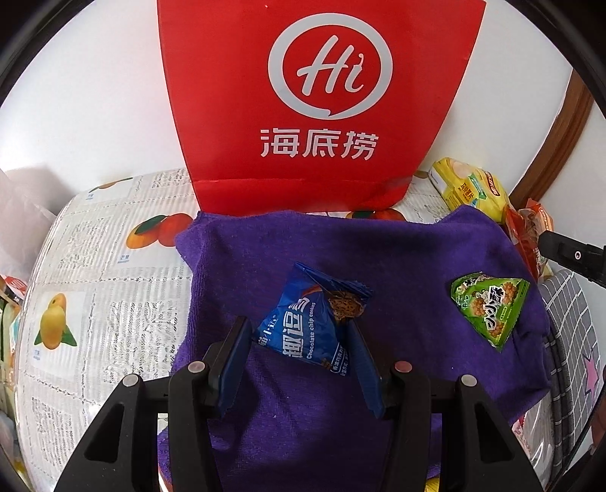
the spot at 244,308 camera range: 16.8 centimetres
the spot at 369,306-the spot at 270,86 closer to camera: the spot at 270,86
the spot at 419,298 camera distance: 19.0 centimetres
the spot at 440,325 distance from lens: 17.7 centimetres
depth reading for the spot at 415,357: 16.1 centimetres
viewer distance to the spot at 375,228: 19.7 centimetres
